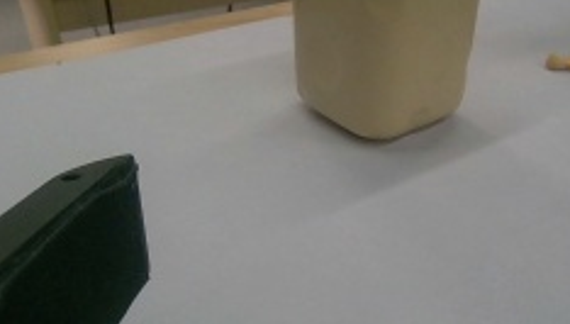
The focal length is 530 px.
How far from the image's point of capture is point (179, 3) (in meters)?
1.696

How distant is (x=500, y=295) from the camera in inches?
7.83

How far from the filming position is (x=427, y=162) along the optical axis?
0.923ft

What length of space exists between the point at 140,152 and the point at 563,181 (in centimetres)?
22.8

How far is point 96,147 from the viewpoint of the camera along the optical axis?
30.8 centimetres

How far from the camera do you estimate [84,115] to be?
341 millimetres

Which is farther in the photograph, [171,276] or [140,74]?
[140,74]

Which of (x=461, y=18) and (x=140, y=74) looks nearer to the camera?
(x=461, y=18)

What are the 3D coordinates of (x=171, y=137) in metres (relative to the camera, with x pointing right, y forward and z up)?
(-0.064, 0.314, 0.014)

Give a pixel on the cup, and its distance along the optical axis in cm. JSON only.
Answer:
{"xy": [388, 23], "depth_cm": 25.2}

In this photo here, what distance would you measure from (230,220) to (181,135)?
0.087m

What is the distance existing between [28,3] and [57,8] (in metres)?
0.394

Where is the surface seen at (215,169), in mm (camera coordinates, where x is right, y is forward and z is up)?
(-35, 284, -4)

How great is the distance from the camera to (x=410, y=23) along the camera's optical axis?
0.254 meters

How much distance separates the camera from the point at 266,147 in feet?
0.987

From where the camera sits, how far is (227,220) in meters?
0.247

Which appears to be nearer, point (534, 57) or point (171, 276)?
point (171, 276)

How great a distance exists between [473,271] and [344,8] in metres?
0.141
